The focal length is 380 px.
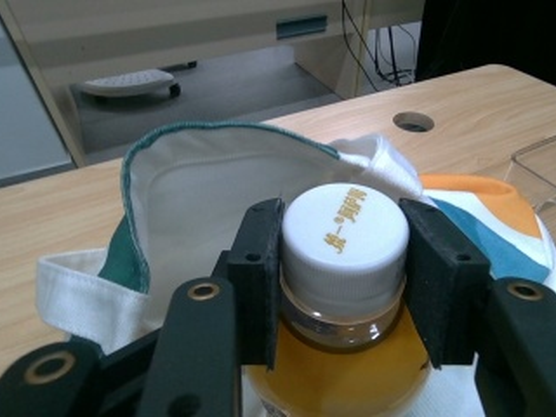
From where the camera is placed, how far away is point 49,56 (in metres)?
1.16

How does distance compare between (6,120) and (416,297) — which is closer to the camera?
(416,297)

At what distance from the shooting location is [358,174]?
0.476 ft

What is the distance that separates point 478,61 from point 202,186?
5.177ft

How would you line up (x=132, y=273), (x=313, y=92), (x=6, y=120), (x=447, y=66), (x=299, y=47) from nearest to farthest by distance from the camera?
(x=132, y=273) < (x=6, y=120) < (x=447, y=66) < (x=313, y=92) < (x=299, y=47)

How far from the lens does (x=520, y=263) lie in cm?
19.2

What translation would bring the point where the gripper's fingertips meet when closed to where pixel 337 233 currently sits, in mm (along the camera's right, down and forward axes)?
(-3, -2, -29)

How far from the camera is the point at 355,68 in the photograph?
164.5cm

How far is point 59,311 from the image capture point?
0.16m

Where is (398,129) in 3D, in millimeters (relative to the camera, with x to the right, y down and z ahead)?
(144, -94, 441)

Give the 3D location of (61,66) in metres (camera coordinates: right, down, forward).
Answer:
(-0.662, -0.435, 1.193)

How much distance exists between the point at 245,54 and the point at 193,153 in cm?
223.1

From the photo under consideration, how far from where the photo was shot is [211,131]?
0.493ft

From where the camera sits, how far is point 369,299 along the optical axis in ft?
0.26

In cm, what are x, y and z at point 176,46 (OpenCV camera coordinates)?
(-34.3, -55.2, 130.0)

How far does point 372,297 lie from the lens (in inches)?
3.12

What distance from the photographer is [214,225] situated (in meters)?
0.21

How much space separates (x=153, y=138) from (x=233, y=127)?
30 mm

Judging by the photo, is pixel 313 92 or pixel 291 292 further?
pixel 313 92

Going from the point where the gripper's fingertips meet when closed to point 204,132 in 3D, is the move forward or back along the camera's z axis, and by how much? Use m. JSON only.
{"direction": "forward", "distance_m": 0.038}

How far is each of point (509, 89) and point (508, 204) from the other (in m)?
0.38

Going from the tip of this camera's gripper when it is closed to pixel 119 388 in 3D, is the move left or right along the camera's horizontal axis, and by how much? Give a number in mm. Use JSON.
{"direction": "left", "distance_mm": 43}

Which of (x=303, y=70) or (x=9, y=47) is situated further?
(x=303, y=70)

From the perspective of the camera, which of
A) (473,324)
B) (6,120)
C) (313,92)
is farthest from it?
(313,92)

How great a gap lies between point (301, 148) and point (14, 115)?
134.0 cm

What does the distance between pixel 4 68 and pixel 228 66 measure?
45.93 inches

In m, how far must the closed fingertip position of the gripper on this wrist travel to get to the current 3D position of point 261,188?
0.08
